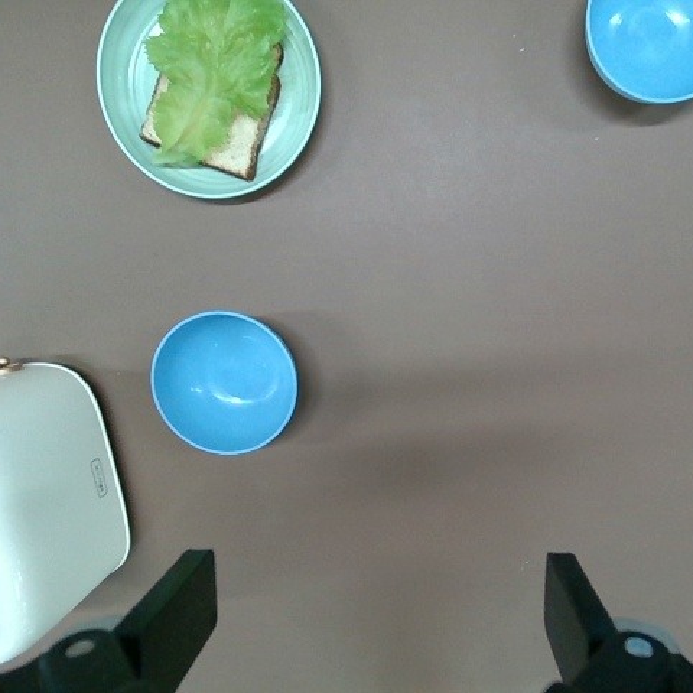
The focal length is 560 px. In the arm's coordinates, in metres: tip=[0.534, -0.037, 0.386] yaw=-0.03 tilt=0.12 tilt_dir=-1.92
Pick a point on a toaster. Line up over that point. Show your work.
Toaster: pixel (41, 519)
Going straight down, the gripper lands at: (423, 334)
Gap right in the picture ≈ -0.317 m
Gap up in the picture ≈ -0.129 m
Picture right, in the arm's axes = (cos(yaw), sin(yaw)) = (cos(-0.03), sin(-0.03)) = (1.000, -0.030)
Picture up, in the arm's axes = (-sin(yaw), cos(yaw)) = (0.030, 1.000)
Move = gap right · picture right + gap up · picture up = -0.317 · (1.000, -0.030) + (-0.129) · (0.030, 1.000) = (-0.321, -0.119) m
New position = tip + move = (0.534, -0.037) + (-0.321, -0.119) = (0.213, -0.156) m
Length of the move = √((-0.321)² + (-0.119)²) = 0.342 m
Lined up before the move (within 0.02 m)? 0.342 ≥ 0.02, so no
